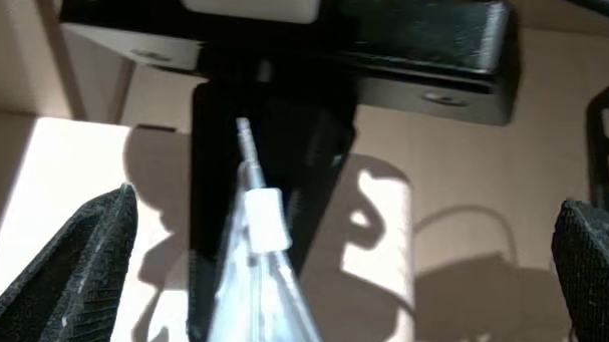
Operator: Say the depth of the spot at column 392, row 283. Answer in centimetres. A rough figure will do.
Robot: 32
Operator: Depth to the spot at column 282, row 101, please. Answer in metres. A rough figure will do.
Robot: 0.16
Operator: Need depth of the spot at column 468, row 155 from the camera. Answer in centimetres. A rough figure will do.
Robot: 132
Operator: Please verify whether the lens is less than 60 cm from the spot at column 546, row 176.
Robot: no
